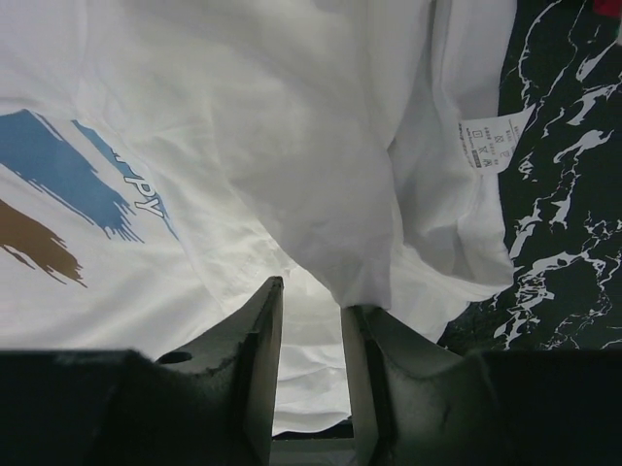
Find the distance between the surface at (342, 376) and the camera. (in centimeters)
28.3
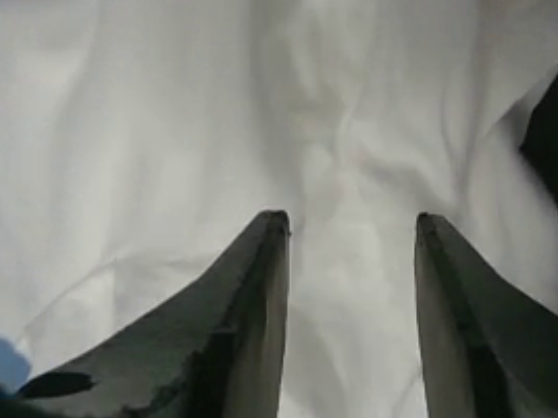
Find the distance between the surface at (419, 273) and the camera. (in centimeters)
13.4
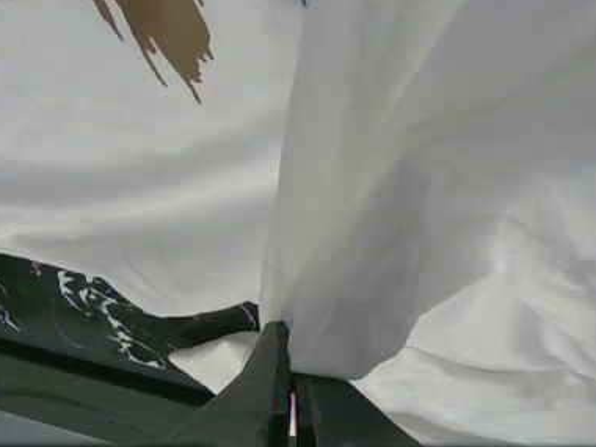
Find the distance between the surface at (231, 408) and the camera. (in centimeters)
9.0
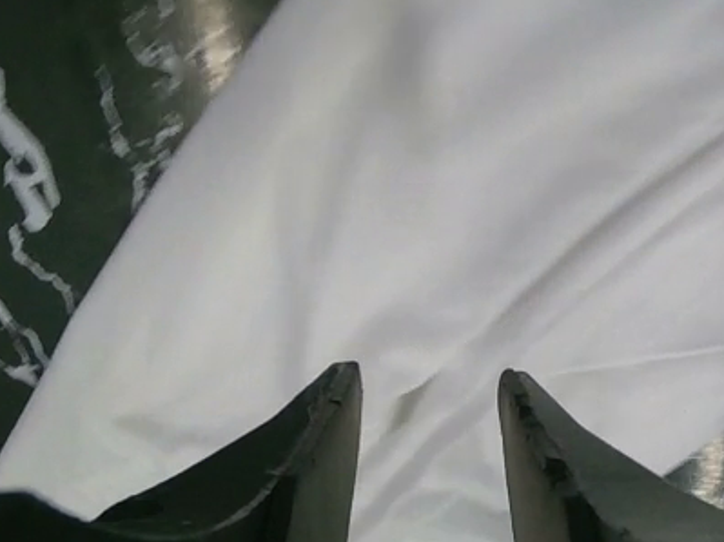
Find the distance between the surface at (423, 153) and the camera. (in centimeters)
21.3
